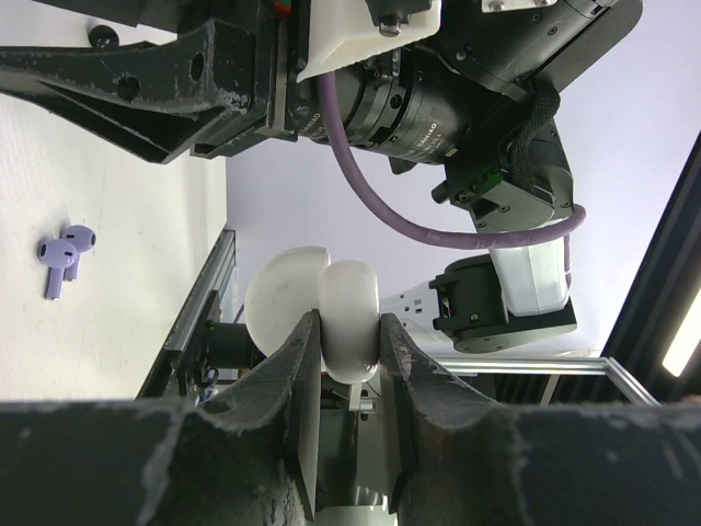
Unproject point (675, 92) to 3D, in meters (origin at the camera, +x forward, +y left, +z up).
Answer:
(0.801, -0.603, 0.321)

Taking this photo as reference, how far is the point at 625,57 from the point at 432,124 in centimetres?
78.6

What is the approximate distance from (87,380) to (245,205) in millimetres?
577

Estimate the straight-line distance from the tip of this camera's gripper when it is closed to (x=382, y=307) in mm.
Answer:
355

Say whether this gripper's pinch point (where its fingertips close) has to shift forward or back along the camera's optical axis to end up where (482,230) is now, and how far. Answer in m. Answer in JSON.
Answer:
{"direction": "forward", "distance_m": 0.095}

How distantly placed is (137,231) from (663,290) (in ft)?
8.877

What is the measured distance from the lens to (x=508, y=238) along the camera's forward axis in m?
0.204

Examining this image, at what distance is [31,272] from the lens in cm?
20.9

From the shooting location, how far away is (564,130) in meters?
0.812

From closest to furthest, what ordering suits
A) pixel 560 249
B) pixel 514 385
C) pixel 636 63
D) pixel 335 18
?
pixel 335 18 → pixel 560 249 → pixel 636 63 → pixel 514 385

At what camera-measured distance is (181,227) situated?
1.567ft

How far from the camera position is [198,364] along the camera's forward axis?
0.529 m

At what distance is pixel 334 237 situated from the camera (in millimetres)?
865

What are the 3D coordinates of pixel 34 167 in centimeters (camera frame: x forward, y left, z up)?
(20.7, 15.8, 4.6)

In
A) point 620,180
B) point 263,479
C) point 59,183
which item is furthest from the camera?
point 620,180

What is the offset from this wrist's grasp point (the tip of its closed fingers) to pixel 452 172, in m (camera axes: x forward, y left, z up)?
(0.080, -0.054, 0.067)

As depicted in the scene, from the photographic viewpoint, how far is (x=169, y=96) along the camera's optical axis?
0.123m

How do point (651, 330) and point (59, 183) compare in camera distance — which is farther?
point (651, 330)

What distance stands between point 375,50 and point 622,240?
1.009m

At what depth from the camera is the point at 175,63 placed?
0.122 m

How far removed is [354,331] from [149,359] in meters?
0.328

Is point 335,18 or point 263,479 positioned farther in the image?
point 335,18

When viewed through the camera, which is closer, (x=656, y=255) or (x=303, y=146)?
(x=303, y=146)

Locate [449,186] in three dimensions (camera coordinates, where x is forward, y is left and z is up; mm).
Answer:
(230, -50, 40)

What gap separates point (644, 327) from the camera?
240.9cm

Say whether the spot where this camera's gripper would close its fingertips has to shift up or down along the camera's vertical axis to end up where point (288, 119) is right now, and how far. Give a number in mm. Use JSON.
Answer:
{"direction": "up", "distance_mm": 62}

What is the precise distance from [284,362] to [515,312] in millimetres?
351
